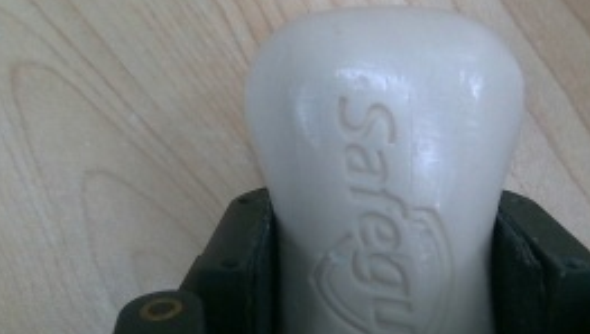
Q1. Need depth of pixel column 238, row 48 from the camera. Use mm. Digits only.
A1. 113

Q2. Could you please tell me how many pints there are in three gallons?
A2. There are 24 pints in three gallons.

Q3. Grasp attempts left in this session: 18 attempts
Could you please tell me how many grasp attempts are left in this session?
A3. 18 attempts

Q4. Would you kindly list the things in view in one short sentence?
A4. There is a white soap bar with embossed lettering, a pair of dark gripper fingers and a light wood-grain surface.

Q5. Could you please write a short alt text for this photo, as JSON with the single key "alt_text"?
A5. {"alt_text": "A white bar of soap between dark gripper fingers, over a pale wood-grain surface"}

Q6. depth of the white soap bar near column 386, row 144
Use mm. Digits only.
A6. 68

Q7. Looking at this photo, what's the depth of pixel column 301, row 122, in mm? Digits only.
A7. 72

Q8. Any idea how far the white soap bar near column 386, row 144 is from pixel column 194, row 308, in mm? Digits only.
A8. 35

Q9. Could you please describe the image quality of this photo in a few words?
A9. Slightly soft and grainy

